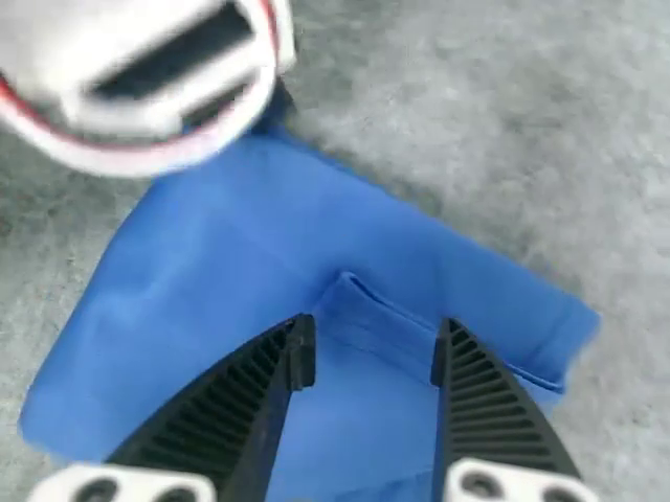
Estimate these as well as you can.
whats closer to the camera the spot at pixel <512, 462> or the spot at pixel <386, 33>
spot at pixel <512, 462>
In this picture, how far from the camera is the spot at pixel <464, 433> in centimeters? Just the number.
8.7
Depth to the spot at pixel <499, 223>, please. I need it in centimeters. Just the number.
20.2
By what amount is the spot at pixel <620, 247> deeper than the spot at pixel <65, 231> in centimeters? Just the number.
3.9
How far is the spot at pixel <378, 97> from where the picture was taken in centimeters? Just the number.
18.9
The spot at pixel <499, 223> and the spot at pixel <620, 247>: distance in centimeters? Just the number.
5.9
